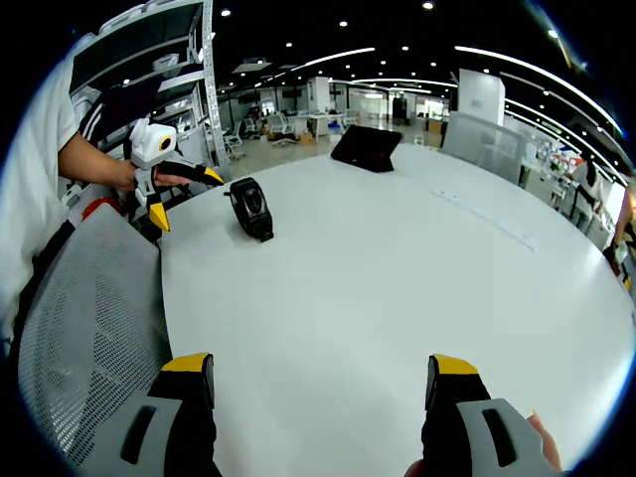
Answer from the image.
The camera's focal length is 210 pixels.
Of the two, the spot at pixel (x=421, y=317) and the spot at pixel (x=467, y=106), the one nearest the camera is the spot at pixel (x=421, y=317).
Along the camera's viewing axis, the spot at pixel (x=257, y=203) is 0.311 metres out.
The real-world distance between the spot at pixel (x=421, y=317) and the spot at pixel (x=467, y=106) is approximately 5.207 metres.
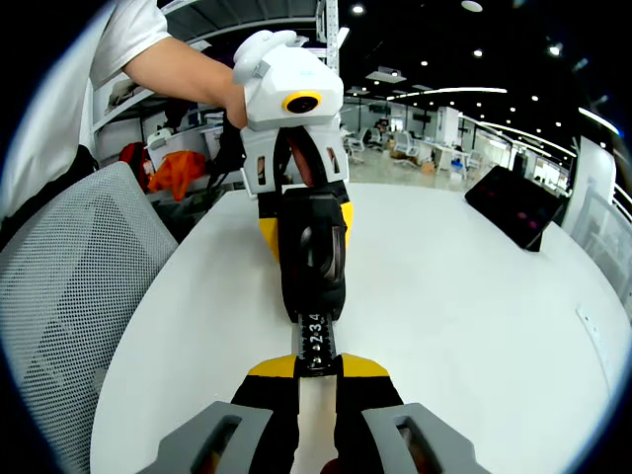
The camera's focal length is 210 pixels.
Of the two, the spot at pixel (x=487, y=313) and the spot at pixel (x=245, y=373), the one nearest the camera is the spot at pixel (x=245, y=373).
Along the camera's viewing axis, the spot at pixel (x=226, y=360) is 0.131 metres out.
The real-world distance between the spot at pixel (x=479, y=163) and the spot at pixel (x=226, y=360) is approximately 5.811 metres.
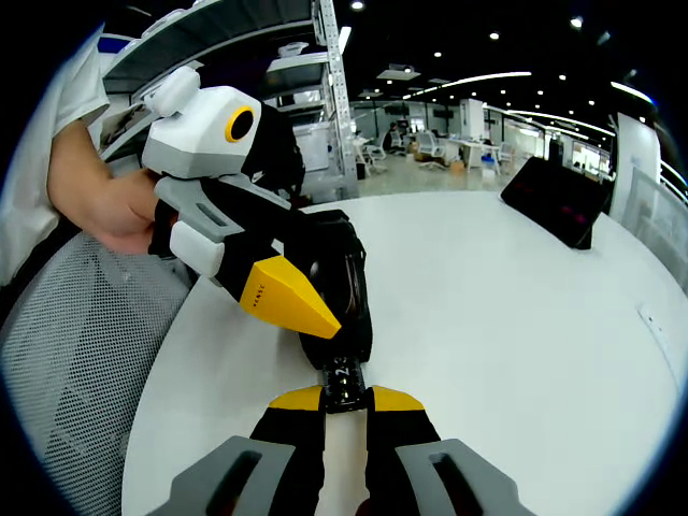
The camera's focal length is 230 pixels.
Of the two, the spot at pixel (x=499, y=176) and the spot at pixel (x=439, y=158), the one nearest the camera is the spot at pixel (x=499, y=176).
Along the camera's viewing axis, the spot at pixel (x=232, y=154) is 0.116 metres out.
The real-world distance between the spot at pixel (x=499, y=176) and the spot at pixel (x=232, y=154) is approximately 4.427 metres.
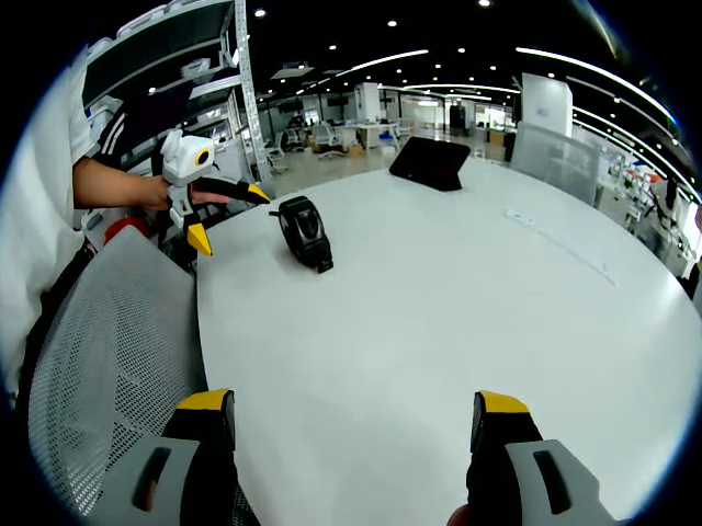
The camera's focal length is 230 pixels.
Of the two, the spot at pixel (x=436, y=401) and the spot at pixel (x=228, y=298), the one nearest the camera is the spot at pixel (x=436, y=401).
Along the camera's viewing axis, the spot at pixel (x=499, y=138) is 4.015 metres out.
The real-world distance between the spot at pixel (x=499, y=138) and the spot at pixel (x=461, y=295) is approximately 6.050 metres.
